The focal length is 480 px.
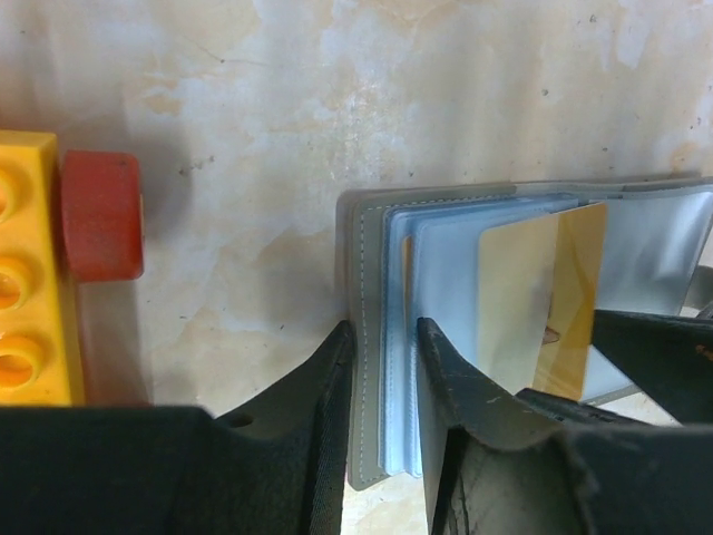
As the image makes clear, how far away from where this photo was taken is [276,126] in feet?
0.403

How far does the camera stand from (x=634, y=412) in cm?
23.3

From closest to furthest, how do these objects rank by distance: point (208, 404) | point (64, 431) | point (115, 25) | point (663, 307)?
1. point (64, 431)
2. point (115, 25)
3. point (208, 404)
4. point (663, 307)

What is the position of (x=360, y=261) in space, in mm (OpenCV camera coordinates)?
(1, -2, 141)

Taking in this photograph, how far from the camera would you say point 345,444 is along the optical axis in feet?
0.406

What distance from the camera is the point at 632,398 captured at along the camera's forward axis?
22.7 centimetres

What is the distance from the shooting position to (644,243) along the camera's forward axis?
0.187 meters

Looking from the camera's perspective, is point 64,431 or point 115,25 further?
point 115,25

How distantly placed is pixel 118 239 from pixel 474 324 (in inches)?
4.34

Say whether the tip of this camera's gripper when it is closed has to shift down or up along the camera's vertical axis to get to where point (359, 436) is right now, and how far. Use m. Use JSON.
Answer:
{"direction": "down", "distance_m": 0.037}

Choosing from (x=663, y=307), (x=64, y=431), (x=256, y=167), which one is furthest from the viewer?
(x=663, y=307)

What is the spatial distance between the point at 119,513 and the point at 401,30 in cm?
12.4

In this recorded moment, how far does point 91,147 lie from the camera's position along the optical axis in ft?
0.362

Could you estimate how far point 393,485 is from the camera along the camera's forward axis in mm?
190

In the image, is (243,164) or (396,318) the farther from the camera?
(396,318)

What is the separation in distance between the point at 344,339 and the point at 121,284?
58 millimetres

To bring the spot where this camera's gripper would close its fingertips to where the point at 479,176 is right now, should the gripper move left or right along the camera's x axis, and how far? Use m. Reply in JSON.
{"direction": "right", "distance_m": 0.030}

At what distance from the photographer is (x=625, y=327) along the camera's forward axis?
172 mm

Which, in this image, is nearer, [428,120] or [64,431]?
[64,431]

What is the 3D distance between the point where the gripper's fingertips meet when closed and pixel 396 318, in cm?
0.5

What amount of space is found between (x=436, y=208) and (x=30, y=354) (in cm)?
10.4

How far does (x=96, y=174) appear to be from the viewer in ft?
0.308

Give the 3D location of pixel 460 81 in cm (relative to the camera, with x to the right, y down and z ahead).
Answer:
(3.0, -5.3, 13.6)

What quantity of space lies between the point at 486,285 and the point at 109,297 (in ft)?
0.358

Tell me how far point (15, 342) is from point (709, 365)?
19.2 cm

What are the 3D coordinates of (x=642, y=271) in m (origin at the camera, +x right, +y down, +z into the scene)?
(0.118, 0.002, 0.191)

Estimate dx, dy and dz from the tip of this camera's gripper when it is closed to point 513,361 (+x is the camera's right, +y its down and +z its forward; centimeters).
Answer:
(4.7, 1.5, 2.1)
